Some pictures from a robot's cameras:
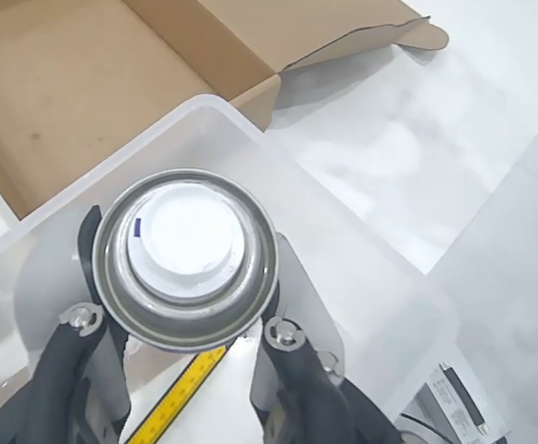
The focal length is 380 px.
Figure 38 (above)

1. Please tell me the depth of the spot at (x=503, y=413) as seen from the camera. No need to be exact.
105 centimeters
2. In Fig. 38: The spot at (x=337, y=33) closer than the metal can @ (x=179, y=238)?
no
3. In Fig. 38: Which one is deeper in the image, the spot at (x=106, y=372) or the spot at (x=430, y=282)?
the spot at (x=430, y=282)
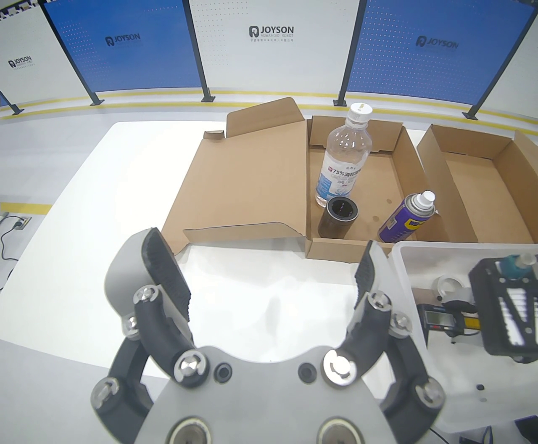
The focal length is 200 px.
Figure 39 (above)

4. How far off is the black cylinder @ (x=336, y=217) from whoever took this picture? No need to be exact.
31 centimeters
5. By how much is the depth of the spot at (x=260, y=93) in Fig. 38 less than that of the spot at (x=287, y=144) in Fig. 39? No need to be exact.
14 centimeters
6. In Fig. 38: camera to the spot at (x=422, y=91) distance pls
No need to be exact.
42 centimeters
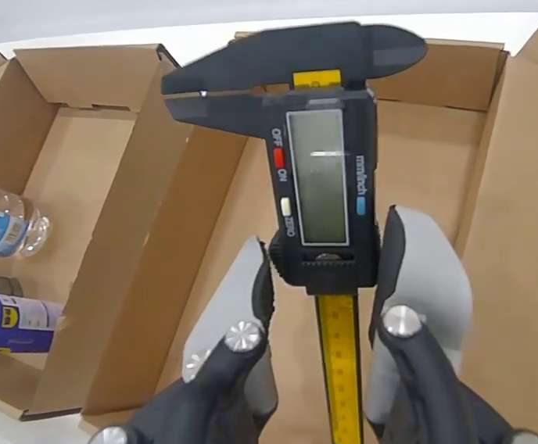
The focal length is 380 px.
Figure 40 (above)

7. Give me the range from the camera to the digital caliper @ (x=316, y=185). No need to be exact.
11 centimeters
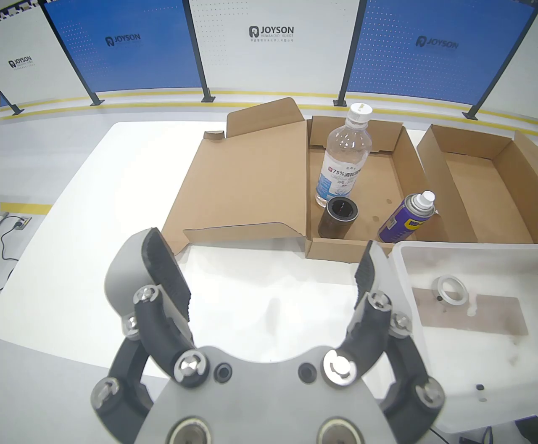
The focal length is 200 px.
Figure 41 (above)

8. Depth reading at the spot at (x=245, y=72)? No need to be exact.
204 centimeters
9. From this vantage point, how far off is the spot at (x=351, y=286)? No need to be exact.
32 centimeters
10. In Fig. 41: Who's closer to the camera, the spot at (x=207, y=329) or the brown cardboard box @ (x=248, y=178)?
the spot at (x=207, y=329)
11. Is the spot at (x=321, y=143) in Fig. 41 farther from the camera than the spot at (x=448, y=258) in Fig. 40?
yes
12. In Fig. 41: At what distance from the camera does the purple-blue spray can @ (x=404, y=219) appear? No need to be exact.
30 centimeters
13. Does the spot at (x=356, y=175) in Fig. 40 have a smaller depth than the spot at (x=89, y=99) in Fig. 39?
yes
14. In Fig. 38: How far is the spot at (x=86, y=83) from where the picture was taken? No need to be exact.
33 centimeters
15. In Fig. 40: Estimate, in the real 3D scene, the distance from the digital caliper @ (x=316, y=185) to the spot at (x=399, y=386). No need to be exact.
6 centimeters
